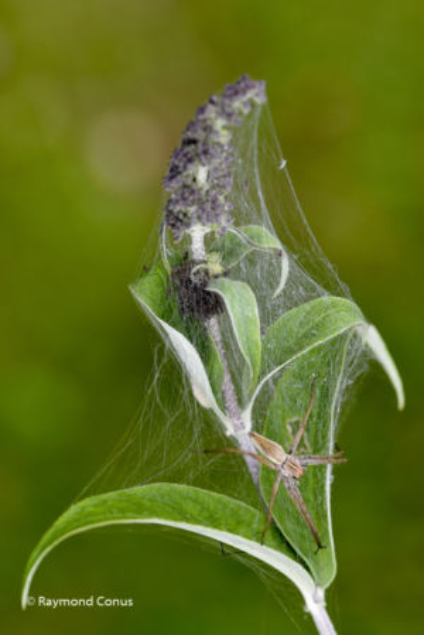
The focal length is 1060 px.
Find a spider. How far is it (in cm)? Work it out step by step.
Position in the image: (289, 468)
Opposite edges: (314, 378), (315, 552)
Size in the image = sqrt((315 - 314)^2 + (552 - 378)^2) = 174 px
Real size ≈ 3.7 cm
Distance from the camera = focal length * real size / size in the image = 1060 * 3.7 / 174 = 22.5 cm
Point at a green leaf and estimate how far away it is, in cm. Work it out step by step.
Position in the image: (175, 515)
Opposite edges: (62, 515), (283, 540)
Size in the image = sqrt((283 - 62)^2 + (540 - 515)^2) = 222 px
Real size ≈ 4.4 cm
Distance from the camera = focal length * real size / size in the image = 1060 * 4.4 / 222 = 21.0 cm
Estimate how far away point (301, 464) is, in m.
0.227
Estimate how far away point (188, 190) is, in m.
0.206
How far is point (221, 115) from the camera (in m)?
0.202
